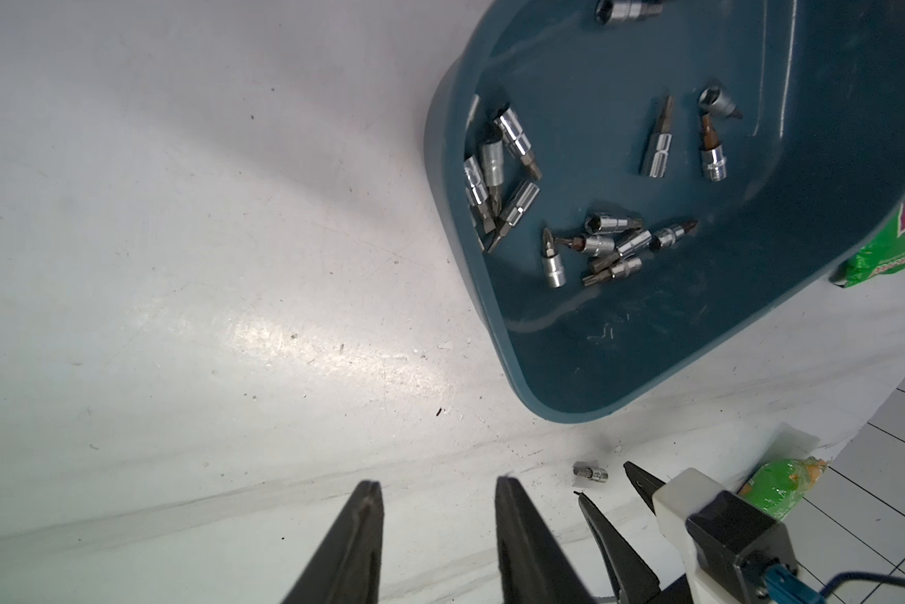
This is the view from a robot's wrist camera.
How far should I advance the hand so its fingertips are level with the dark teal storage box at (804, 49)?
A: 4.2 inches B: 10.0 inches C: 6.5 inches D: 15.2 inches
C
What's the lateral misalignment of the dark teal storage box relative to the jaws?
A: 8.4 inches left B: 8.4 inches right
B
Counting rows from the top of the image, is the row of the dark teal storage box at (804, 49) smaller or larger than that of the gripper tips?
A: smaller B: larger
A
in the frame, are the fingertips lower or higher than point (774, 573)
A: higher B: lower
A
